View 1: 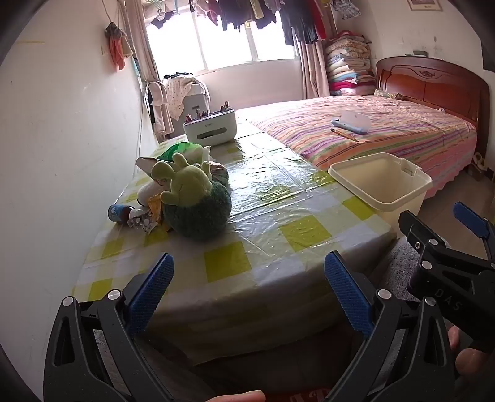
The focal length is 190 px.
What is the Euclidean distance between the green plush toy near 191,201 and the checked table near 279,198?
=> 155 millimetres
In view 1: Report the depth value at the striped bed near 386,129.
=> 553 millimetres
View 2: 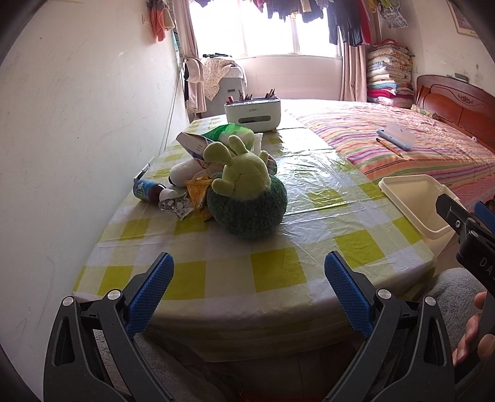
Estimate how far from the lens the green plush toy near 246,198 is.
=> 222 millimetres
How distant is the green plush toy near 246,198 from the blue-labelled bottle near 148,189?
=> 221 millimetres
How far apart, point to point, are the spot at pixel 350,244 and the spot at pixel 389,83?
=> 2797 millimetres
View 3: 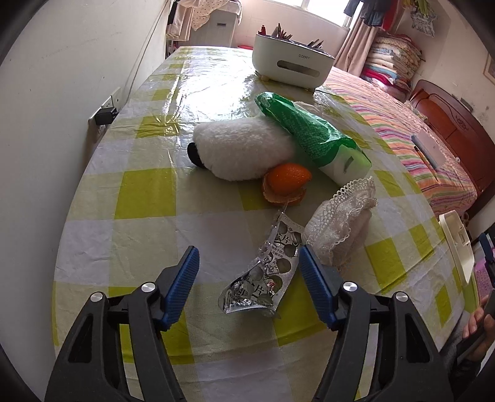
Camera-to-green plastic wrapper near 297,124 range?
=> 158 millimetres
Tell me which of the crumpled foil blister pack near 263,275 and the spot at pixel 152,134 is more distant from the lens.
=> The spot at pixel 152,134
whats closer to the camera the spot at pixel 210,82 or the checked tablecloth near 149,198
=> The checked tablecloth near 149,198
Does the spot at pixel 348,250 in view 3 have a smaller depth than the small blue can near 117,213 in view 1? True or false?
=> True
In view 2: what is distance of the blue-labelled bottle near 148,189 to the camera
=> 332 millimetres
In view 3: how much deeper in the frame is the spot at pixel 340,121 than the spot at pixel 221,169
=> 189 millimetres
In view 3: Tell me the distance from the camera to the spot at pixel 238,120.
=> 163 millimetres
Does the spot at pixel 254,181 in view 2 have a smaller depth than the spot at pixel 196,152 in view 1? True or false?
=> True
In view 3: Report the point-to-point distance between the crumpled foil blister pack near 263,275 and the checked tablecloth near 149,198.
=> 113 millimetres
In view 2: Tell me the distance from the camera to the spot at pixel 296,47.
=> 2098 millimetres
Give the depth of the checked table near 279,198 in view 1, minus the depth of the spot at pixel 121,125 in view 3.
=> 132 millimetres
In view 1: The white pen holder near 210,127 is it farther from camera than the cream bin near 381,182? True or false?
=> True
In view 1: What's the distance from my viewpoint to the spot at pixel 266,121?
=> 941 millimetres
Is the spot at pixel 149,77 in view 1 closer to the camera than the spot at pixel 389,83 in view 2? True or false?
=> True
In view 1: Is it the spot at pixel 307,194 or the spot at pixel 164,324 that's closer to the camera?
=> The spot at pixel 164,324
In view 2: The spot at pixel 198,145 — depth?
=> 274 millimetres
